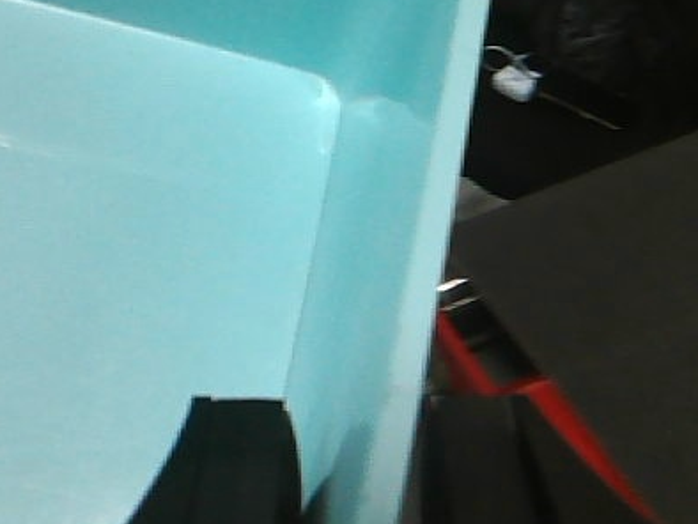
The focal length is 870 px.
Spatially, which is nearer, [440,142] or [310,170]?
[440,142]

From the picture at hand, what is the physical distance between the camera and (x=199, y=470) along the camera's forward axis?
0.093 metres

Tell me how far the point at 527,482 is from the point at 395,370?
0.025 metres

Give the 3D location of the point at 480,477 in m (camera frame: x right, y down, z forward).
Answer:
(0.013, 0.022, 0.090)

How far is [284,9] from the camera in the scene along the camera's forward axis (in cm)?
23.9

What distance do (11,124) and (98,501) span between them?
0.089m

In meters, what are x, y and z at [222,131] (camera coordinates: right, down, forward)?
(-0.033, -0.034, 0.225)

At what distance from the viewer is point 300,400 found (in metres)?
0.193

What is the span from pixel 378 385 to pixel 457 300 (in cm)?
44.6

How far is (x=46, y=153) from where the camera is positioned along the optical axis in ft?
0.668

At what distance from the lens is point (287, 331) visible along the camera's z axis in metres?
0.213

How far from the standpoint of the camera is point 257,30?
243mm

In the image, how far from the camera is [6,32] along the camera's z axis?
22.5 cm

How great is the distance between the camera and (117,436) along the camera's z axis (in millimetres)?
185

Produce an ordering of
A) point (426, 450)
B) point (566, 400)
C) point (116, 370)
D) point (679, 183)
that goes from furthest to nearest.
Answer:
point (679, 183) → point (566, 400) → point (116, 370) → point (426, 450)

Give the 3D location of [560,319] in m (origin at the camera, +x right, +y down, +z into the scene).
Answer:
(0.132, 0.036, 0.547)

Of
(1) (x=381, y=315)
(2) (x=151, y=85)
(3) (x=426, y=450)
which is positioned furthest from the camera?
(2) (x=151, y=85)

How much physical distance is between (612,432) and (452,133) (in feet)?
1.365

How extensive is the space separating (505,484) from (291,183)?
0.147 m

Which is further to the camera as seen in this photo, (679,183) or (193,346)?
(679,183)

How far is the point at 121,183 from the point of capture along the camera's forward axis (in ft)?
0.675

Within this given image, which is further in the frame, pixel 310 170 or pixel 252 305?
pixel 310 170

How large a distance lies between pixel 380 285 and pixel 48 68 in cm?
13.3
